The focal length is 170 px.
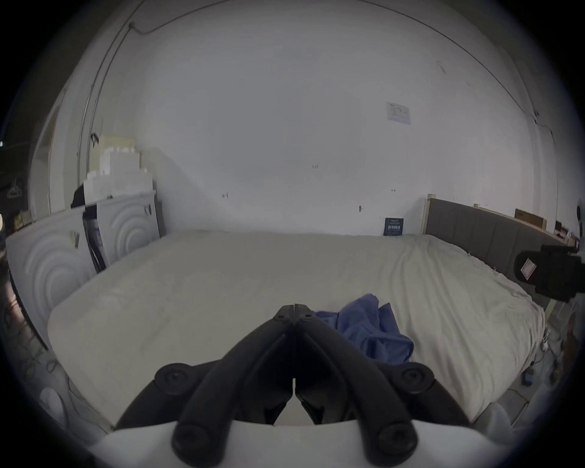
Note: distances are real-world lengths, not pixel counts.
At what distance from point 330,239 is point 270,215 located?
45.8 centimetres

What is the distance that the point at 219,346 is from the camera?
12.43 inches

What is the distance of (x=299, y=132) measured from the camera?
3.469 ft

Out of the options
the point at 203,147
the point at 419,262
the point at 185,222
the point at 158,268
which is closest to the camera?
the point at 158,268

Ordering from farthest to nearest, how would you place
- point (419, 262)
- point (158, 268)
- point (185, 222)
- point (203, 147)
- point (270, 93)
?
1. point (185, 222)
2. point (203, 147)
3. point (270, 93)
4. point (419, 262)
5. point (158, 268)

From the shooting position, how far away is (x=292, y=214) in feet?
3.989

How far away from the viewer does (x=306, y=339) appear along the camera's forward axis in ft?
0.247

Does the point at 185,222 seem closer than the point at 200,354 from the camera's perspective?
No

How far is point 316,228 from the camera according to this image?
1244 millimetres

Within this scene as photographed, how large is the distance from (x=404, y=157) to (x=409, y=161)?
0.058 metres

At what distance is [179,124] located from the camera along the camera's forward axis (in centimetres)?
101.2

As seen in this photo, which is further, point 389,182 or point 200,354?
point 389,182

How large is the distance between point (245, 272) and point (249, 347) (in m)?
0.609

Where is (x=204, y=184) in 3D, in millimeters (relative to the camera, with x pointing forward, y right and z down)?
(1161, -665, -375)

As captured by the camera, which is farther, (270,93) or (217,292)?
(270,93)

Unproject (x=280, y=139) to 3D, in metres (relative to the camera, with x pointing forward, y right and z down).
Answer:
(1.073, -0.087, -0.657)

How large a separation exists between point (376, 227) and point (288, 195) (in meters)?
0.712

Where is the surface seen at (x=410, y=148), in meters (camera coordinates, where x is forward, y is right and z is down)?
(1.049, 0.922, -0.678)

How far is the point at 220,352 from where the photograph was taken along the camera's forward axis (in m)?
0.299

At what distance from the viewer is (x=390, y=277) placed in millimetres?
593

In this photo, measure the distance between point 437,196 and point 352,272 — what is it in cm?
122.0

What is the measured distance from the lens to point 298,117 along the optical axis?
1025 millimetres

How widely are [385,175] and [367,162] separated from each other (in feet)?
0.564
